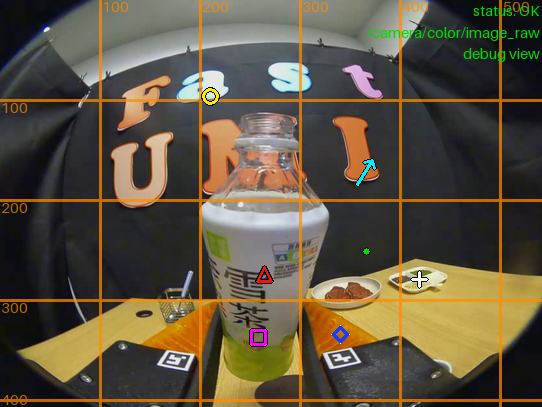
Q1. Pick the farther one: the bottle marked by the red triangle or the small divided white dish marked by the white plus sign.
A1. the small divided white dish

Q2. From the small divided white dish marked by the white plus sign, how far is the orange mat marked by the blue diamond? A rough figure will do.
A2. 0.54m

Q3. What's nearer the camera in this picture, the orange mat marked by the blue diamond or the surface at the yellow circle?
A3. the orange mat marked by the blue diamond

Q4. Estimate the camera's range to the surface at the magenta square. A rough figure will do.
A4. 0.09m

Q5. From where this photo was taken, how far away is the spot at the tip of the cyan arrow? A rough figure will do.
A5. 0.73m

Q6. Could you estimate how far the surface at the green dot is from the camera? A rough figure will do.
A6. 0.68m

